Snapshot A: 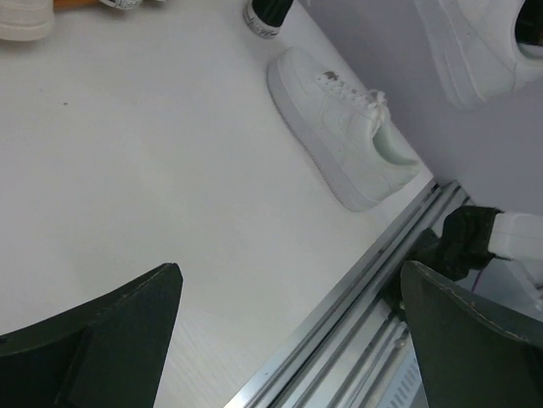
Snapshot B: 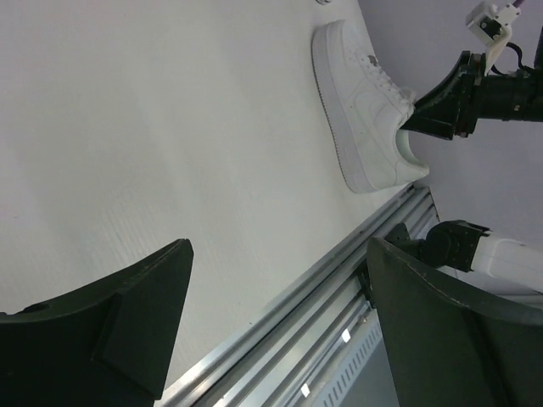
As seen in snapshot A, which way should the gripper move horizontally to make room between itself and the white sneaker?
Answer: Left.
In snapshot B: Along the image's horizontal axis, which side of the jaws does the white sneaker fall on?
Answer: Right.
